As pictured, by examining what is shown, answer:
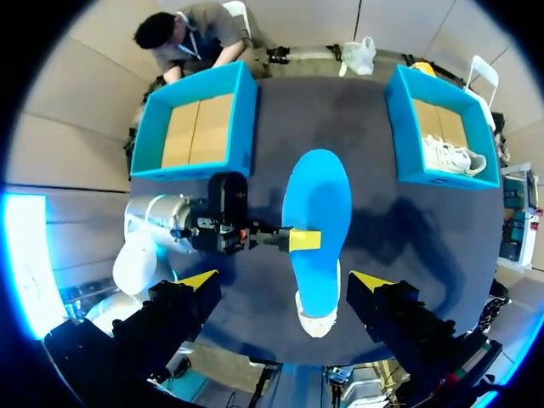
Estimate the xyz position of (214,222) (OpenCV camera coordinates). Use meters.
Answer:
(-0.088, 0.017, 0.215)

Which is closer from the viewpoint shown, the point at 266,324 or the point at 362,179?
the point at 362,179

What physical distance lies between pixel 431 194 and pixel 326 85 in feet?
1.497

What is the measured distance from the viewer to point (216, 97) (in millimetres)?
492

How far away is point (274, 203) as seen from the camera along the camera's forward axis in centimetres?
47.0

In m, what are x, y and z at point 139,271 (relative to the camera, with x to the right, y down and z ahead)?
(-0.222, 0.096, 0.196)

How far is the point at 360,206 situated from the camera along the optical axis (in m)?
0.435

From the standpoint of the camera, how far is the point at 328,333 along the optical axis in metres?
0.446

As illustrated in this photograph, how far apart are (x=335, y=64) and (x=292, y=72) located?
0.407 metres

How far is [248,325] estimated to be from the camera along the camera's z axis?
0.487 meters

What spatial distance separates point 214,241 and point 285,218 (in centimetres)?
9.5

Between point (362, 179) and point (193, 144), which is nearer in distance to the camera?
point (362, 179)

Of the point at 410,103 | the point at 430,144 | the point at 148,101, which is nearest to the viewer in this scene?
the point at 410,103

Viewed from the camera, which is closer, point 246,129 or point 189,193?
point 246,129

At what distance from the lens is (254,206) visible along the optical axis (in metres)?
0.479

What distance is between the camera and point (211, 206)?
21.5cm

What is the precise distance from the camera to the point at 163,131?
1.670 feet

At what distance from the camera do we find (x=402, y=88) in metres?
0.293

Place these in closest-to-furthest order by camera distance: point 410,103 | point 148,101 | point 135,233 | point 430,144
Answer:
point 135,233, point 410,103, point 430,144, point 148,101

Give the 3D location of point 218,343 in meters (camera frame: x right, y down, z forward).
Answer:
(-0.250, 0.516, 0.509)

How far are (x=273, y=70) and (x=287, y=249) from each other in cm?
168.9

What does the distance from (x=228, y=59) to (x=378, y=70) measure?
133.5 centimetres

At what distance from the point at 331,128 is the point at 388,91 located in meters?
0.230
